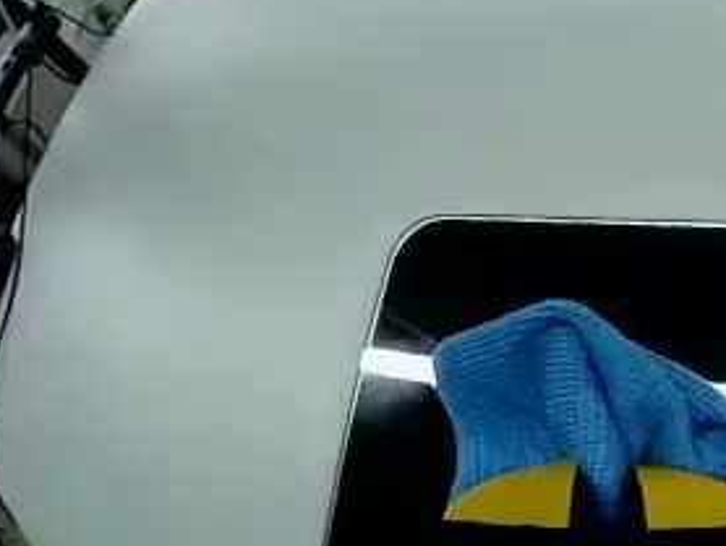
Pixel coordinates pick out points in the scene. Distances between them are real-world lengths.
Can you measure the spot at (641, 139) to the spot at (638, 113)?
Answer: Roughly 1.1 centimetres.
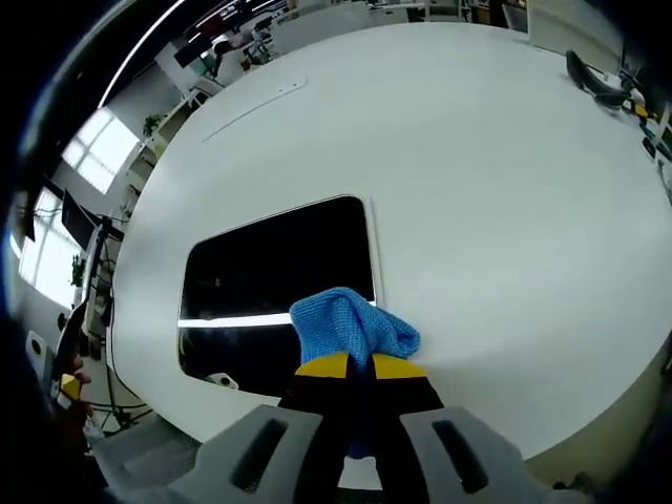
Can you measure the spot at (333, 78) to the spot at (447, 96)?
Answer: Roughly 22.9 centimetres.
